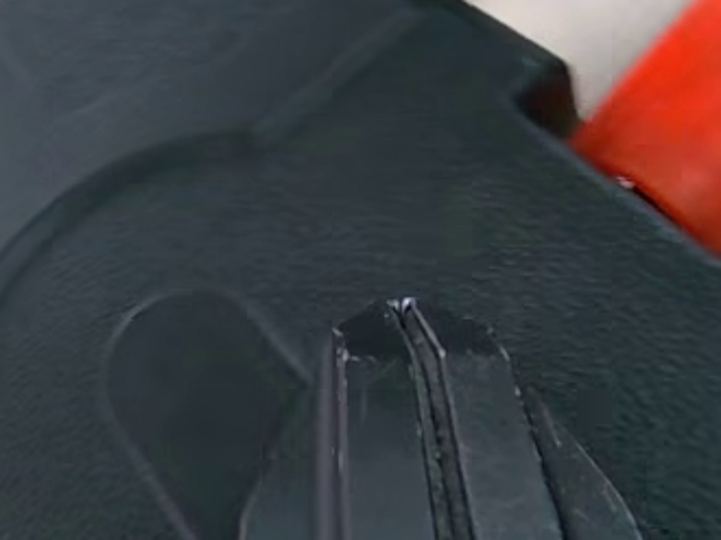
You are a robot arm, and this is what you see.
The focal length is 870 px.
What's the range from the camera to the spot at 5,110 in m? ~0.137 meters
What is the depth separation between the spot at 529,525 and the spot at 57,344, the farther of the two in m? ~0.051 meters
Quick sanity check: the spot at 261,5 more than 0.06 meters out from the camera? yes
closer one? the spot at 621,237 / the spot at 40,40 the spot at 621,237
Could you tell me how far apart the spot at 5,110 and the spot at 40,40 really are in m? ~0.015 meters
